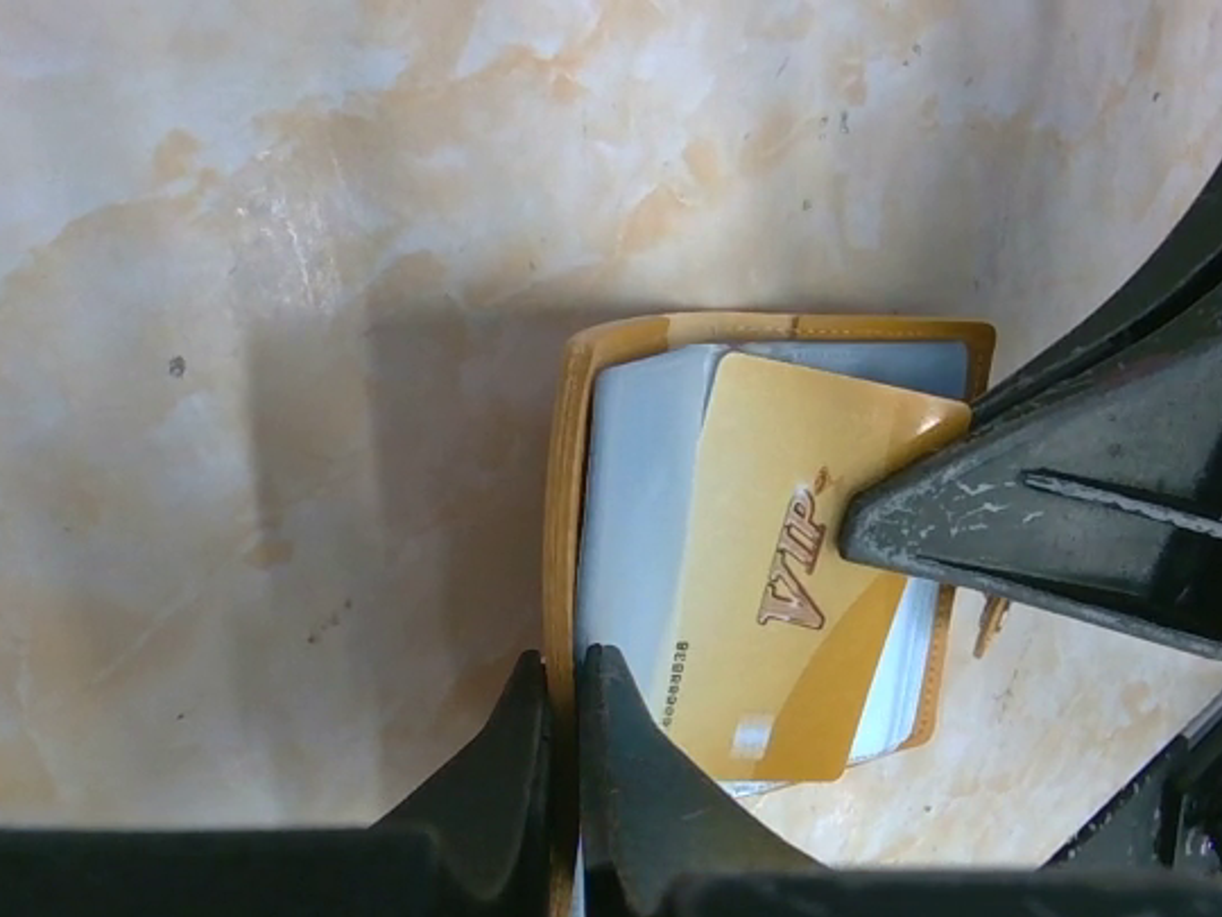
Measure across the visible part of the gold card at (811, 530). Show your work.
Actual size ≈ 8.4 cm
Endpoints: (754, 780), (846, 378)
Apparent size = √((846 - 754)² + (780 - 378)²) = 412 px
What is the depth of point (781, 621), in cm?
19.4
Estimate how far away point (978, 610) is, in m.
0.283
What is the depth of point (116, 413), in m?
0.125
